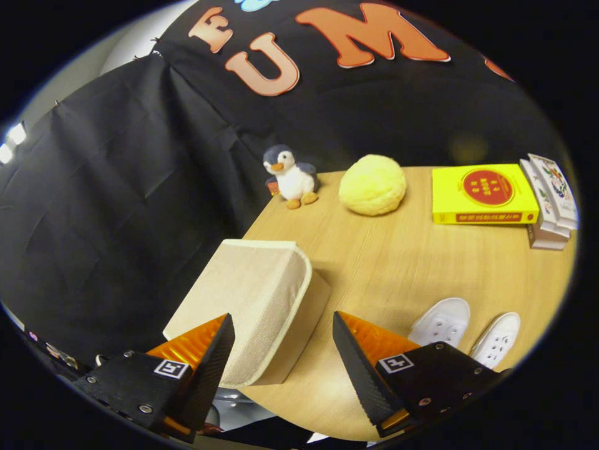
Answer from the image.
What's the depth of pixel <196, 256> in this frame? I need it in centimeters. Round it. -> 90 centimeters.
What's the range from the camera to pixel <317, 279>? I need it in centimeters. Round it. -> 34 centimeters.
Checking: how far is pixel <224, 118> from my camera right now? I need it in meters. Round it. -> 0.86 meters.
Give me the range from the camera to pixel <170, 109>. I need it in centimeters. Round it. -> 71 centimeters.
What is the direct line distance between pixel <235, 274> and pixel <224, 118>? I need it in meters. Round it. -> 0.95 meters.
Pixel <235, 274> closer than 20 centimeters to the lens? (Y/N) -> N.
